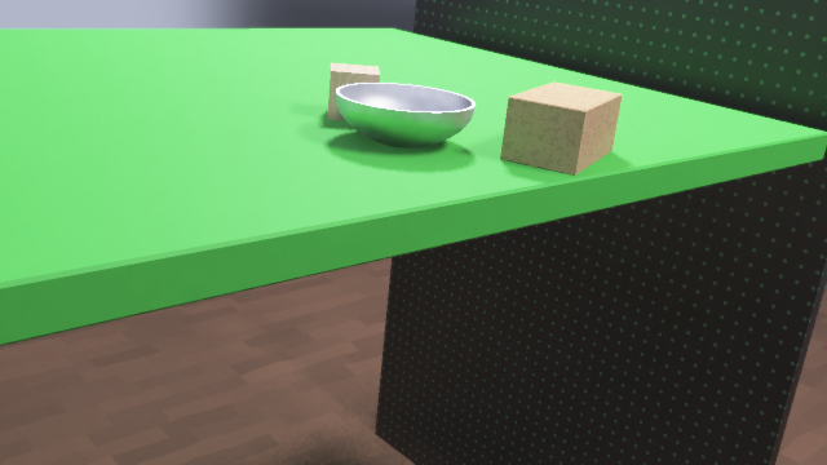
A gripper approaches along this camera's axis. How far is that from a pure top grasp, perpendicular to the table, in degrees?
70
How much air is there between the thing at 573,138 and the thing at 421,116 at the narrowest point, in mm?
26
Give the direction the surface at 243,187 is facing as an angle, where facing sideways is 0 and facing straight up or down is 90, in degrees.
90
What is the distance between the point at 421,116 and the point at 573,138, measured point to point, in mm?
109
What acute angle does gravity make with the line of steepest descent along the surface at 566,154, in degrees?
0
